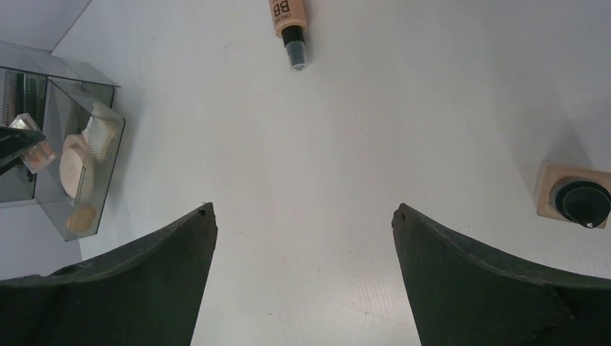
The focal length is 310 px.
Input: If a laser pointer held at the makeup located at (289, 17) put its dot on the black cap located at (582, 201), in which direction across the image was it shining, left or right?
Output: Right
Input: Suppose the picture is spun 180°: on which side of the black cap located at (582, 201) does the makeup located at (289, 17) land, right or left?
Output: Right
